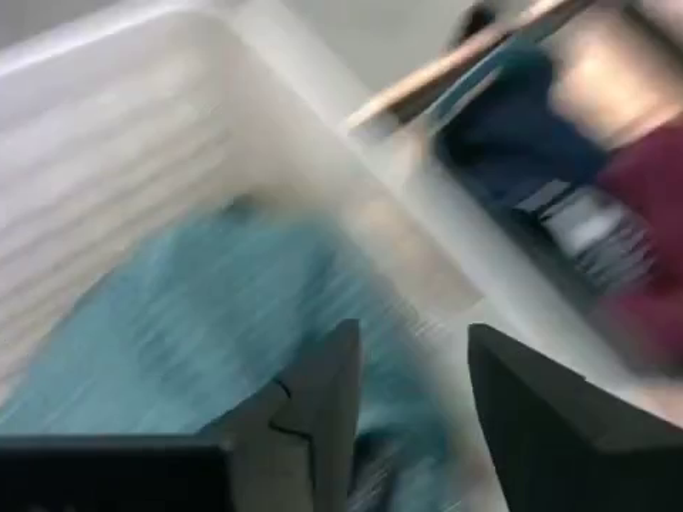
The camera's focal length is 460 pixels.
- the depth at point (x=27, y=120)? (in cm) Answer in a sentence.
- The image puts point (x=27, y=120) at a depth of 21 cm.
- the depth at point (x=258, y=310)? (in cm) Answer in a sentence.
- The image puts point (x=258, y=310) at a depth of 29 cm.
- the depth at point (x=177, y=76)? (in cm) Answer in a sentence.
- The image puts point (x=177, y=76) at a depth of 24 cm.
- the depth at point (x=586, y=144)? (in cm) Answer in a sentence.
- The image puts point (x=586, y=144) at a depth of 35 cm.
- the depth at point (x=561, y=218)? (in cm) Answer in a sentence.
- The image puts point (x=561, y=218) at a depth of 33 cm.
- the depth at point (x=152, y=135)? (in cm) Answer in a sentence.
- The image puts point (x=152, y=135) at a depth of 26 cm.
- Compute the depth of point (x=440, y=265) in camera coordinates. (in cm) Answer in a sentence.
- From the lens, point (x=440, y=265) is about 23 cm away.
- How far would I have to move to get from point (x=561, y=218) to point (x=177, y=76) in a straight line? (in cm) Answer in a sentence.
- The 3D distance between point (x=561, y=218) and point (x=177, y=76) comes to 27 cm.
